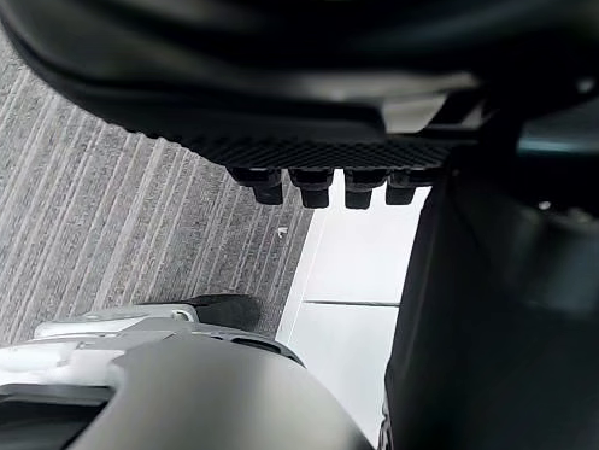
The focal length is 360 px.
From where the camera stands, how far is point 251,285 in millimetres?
629

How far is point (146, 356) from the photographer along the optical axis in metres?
0.084

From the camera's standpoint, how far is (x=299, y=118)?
59 millimetres

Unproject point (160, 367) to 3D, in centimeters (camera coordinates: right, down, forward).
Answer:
(-3.0, 3.1, 7.8)

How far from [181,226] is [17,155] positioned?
0.240 metres

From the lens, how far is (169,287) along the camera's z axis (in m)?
0.594

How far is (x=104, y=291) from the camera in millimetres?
572

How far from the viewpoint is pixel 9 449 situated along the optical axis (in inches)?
2.27

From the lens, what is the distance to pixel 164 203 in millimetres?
611

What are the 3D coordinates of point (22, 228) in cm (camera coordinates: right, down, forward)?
(-39.6, 0.8, 55.8)

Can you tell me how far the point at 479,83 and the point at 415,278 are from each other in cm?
3.0

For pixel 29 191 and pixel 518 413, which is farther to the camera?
pixel 29 191

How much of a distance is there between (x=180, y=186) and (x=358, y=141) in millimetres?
594

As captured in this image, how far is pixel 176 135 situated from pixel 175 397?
48 mm

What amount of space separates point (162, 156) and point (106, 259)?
0.185 m

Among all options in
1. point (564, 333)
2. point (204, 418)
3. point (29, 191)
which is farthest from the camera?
point (29, 191)

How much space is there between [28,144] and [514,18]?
68.3 centimetres

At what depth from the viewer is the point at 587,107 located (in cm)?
4.4

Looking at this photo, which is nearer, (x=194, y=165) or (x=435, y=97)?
(x=435, y=97)

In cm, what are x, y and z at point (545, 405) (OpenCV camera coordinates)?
(3.1, 2.3, 4.1)

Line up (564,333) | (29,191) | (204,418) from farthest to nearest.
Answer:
(29,191)
(204,418)
(564,333)

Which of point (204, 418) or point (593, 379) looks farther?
point (204, 418)

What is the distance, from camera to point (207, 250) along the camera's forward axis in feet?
2.026
